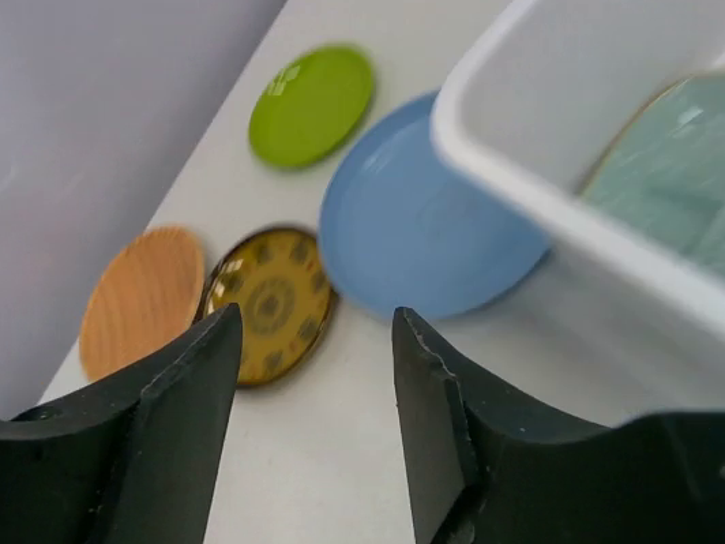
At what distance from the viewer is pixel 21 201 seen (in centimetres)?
55.1

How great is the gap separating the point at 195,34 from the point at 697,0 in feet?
1.78

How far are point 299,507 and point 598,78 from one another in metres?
0.34

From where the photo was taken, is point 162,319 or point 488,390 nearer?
point 488,390

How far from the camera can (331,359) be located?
1.384ft

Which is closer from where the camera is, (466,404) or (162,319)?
(466,404)

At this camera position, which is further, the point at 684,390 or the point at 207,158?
the point at 207,158

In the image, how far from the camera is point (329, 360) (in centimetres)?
42.2

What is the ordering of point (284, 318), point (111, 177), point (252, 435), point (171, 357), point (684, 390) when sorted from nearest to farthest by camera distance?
point (171, 357) < point (684, 390) < point (252, 435) < point (284, 318) < point (111, 177)

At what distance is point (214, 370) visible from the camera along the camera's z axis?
0.427 feet

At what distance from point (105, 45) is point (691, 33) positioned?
55.5 cm

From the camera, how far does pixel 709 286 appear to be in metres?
0.17

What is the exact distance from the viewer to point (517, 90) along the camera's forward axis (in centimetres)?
26.9

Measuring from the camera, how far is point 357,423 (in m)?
0.39

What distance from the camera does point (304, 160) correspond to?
529 millimetres

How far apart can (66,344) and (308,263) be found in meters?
0.37

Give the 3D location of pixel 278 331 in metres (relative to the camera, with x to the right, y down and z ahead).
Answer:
(-0.072, 0.051, 0.455)

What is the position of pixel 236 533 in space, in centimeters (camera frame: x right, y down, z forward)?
(-9.5, 19.6, 39.7)

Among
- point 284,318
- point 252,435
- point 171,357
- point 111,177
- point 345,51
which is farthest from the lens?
point 111,177

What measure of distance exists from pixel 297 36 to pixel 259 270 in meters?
0.32

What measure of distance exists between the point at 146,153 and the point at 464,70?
506 millimetres

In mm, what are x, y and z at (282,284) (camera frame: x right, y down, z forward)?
(-72, 11, 477)

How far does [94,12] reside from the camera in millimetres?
554
